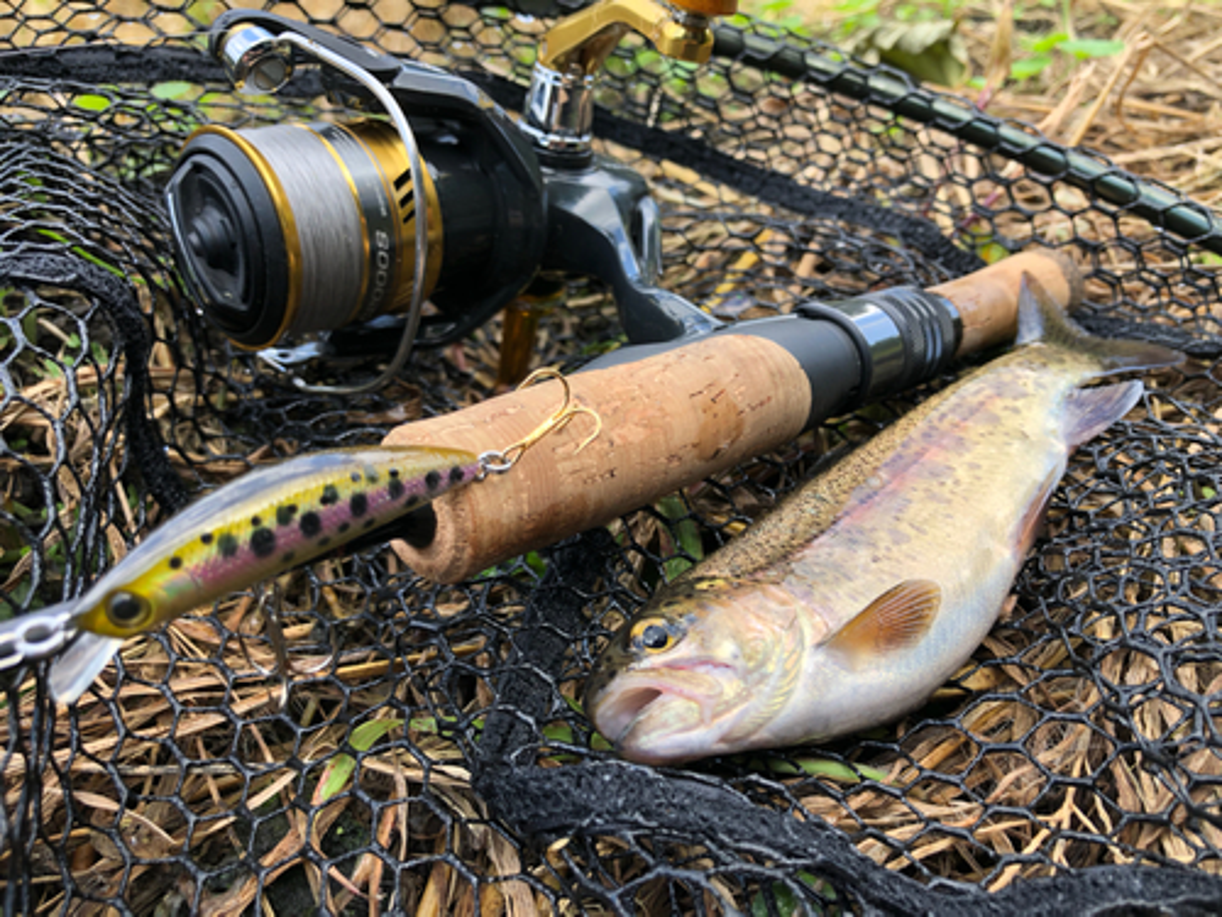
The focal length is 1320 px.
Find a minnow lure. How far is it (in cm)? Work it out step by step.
Position in the image: (252, 539)
Edge pixels: (52, 666), (463, 451)
Apparent span = sqrt((463 - 52)^2 + (666 - 451)^2) = 464 px
Real span ≈ 5.0 cm
Distance = focal length * real span / apparent span = 1320 * 5.0 / 464 = 14.2 cm
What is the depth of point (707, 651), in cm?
17.9
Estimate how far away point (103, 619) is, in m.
0.134
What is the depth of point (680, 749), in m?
0.172
